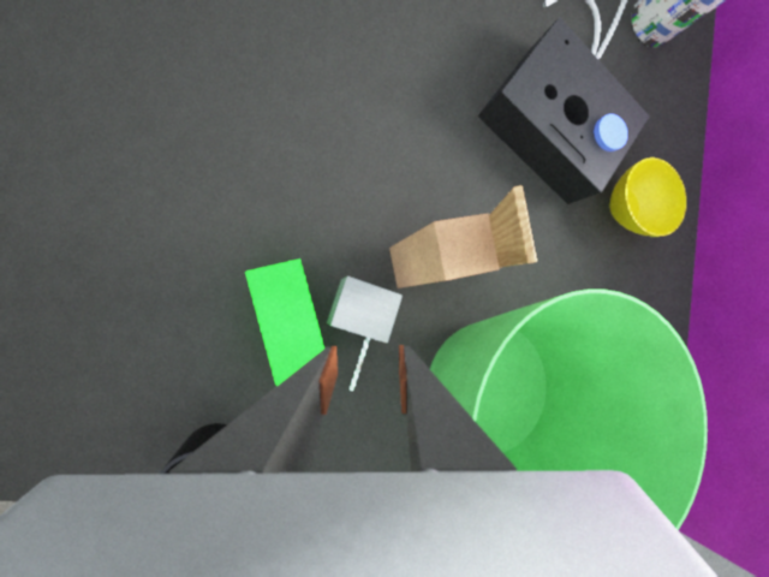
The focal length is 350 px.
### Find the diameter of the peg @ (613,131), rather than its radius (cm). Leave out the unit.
4.4

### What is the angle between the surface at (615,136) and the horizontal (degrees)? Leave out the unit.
0

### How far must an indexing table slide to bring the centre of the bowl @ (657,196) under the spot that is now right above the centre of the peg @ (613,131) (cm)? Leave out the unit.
10.8

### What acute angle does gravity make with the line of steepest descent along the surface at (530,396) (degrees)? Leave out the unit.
90

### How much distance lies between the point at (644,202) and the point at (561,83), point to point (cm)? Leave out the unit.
22.0

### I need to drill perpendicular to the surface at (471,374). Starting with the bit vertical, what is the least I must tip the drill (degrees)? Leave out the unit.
79

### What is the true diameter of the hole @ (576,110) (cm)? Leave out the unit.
3.8

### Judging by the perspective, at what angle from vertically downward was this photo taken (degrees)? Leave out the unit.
15

